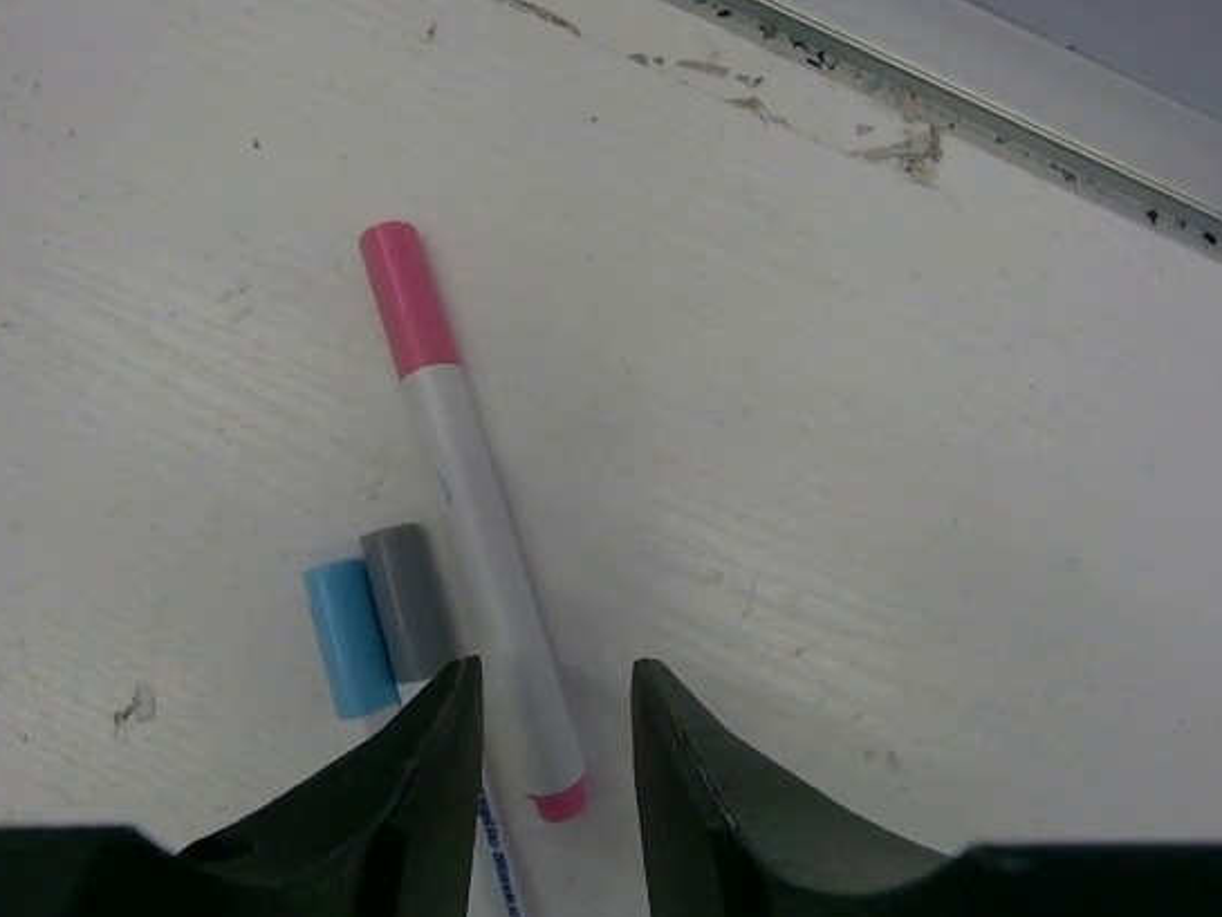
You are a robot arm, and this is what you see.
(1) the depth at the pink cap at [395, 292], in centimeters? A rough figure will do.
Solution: Approx. 17 cm
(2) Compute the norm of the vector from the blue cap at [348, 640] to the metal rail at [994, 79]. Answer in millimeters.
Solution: Approx. 175 mm
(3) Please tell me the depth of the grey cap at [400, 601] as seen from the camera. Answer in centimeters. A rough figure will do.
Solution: Approx. 17 cm
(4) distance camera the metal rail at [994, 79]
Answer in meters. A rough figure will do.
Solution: Approx. 0.18 m
